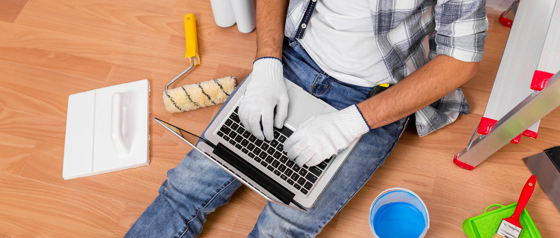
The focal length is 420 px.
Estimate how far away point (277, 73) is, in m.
1.091
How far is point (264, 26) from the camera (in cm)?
117.8
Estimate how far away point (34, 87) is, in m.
1.476
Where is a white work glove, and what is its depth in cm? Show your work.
Pixel: (325, 136)
Edges: (287, 155), (362, 116)
Apparent size = √((362 - 287)² + (155 - 116)²) = 85 px
Real size ≈ 20.1 cm
Distance = focal length × real size / apparent size = 420 × 20.1 / 85 = 99.3 cm
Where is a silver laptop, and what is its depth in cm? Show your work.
Pixel: (268, 154)
Edges: (154, 119), (334, 174)
Apparent size = √((334 - 154)² + (174 - 119)²) = 188 px
Real size ≈ 45.2 cm
Distance = focal length × real size / apparent size = 420 × 45.2 / 188 = 101.0 cm
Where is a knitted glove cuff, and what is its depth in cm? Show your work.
Pixel: (352, 121)
Edges: (343, 109), (364, 133)
Apparent size = √((364 - 343)² + (133 - 109)²) = 32 px
Real size ≈ 7.7 cm
Distance = focal length × real size / apparent size = 420 × 7.7 / 32 = 101.1 cm
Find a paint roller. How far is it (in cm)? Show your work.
Pixel: (198, 89)
Edges: (191, 14), (197, 108)
Apparent size = √((197 - 191)² + (108 - 14)²) = 94 px
Real size ≈ 30.2 cm
Distance = focal length × real size / apparent size = 420 × 30.2 / 94 = 134.9 cm
